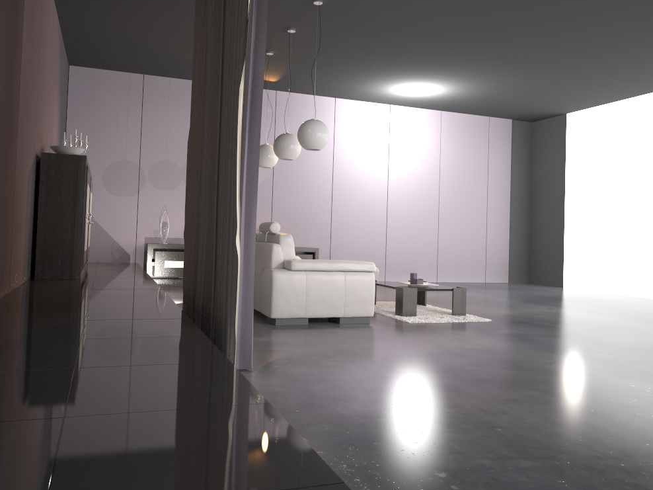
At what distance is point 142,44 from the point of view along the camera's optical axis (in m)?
7.01

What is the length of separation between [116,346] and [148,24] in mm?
5071

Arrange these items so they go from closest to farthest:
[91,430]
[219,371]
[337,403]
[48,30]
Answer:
[91,430] → [219,371] → [337,403] → [48,30]

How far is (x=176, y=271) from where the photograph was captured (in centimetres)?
822

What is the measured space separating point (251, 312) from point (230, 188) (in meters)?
0.73

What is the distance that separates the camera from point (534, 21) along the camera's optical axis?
5872 millimetres

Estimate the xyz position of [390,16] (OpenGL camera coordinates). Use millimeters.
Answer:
(656, 2325, -5849)

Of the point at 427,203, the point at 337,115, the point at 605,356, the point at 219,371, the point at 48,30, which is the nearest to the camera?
the point at 219,371

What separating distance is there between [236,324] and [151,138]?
645 cm

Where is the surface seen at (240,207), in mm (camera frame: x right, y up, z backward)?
(-456, 201, -3112)

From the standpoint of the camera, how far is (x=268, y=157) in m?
7.01

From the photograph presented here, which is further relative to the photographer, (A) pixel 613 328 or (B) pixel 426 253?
(B) pixel 426 253

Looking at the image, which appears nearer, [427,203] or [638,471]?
[638,471]

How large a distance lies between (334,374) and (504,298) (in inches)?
203

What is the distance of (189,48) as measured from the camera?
23.3 feet

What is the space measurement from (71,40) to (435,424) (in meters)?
6.56

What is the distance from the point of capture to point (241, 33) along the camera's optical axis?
2.71m

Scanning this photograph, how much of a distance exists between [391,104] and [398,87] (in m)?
1.15

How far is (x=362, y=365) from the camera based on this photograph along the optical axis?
346 cm

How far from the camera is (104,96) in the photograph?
821cm

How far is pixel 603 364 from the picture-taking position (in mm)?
3723

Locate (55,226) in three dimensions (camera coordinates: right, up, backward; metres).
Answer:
(-2.32, 0.16, -4.99)
